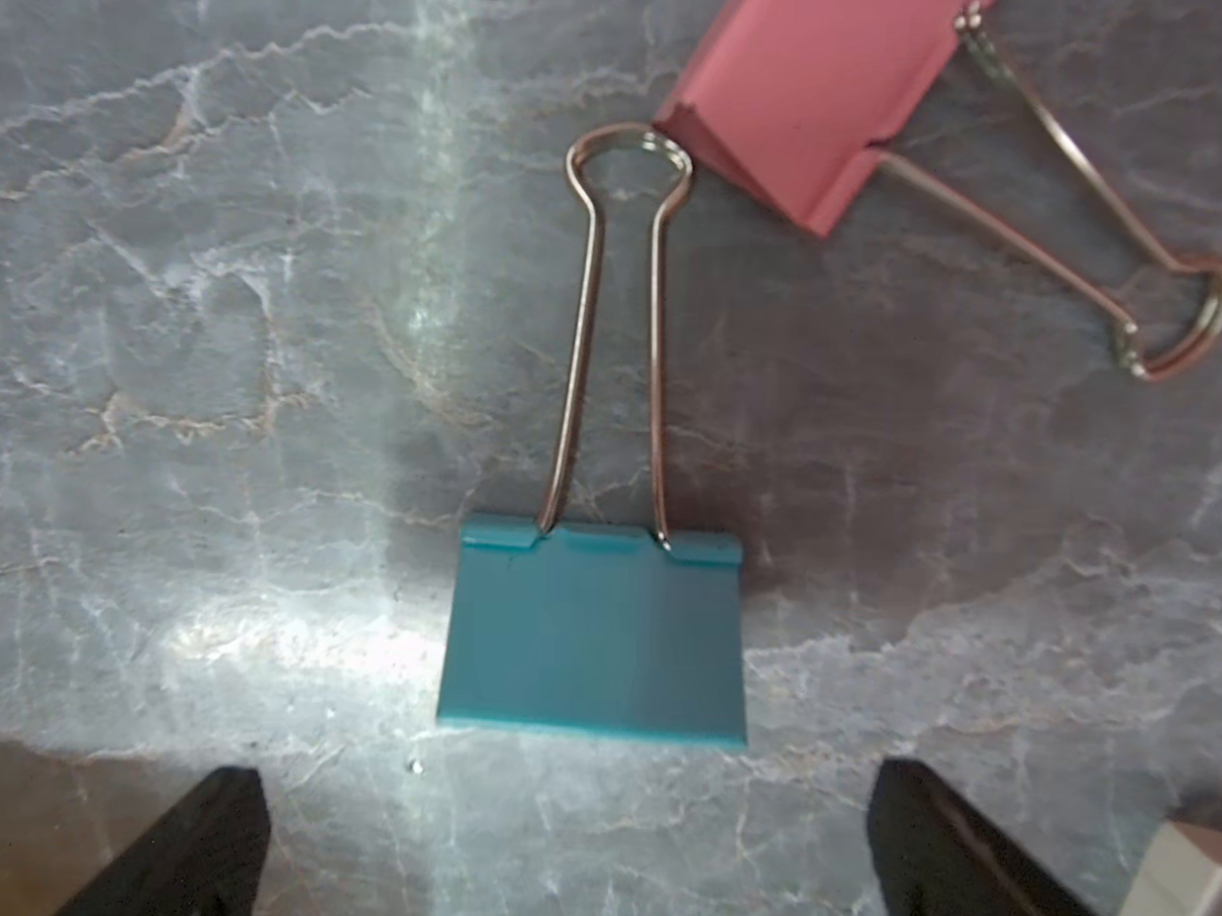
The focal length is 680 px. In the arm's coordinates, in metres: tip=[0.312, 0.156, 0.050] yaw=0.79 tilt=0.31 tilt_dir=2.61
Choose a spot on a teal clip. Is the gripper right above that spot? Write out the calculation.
Teal clip: pixel (594, 615)
Where the gripper would land: (570, 735)
Gap right in the picture ≈ 0.004 m
Gap up in the picture ≈ 0.016 m
Picture right, in the arm's axes = (cos(yaw), sin(yaw)) = (cos(0.79), sin(0.79)) = (0.704, 0.710)
Picture up, in the arm's axes = (-sin(yaw), cos(yaw)) = (-0.710, 0.704)
Move = gap right · picture right + gap up · picture up = 0.004 · (0.704, 0.710) + 0.016 · (-0.710, 0.704) = (-0.009, 0.014) m
New position = tip + move = (0.312, 0.156) + (-0.009, 0.014) = (0.303, 0.170) m
Length of the move = √((-0.009)² + 0.014²) = 0.017 m
Lined up (within 0.02 m)? 0.017 < 0.02, so yes
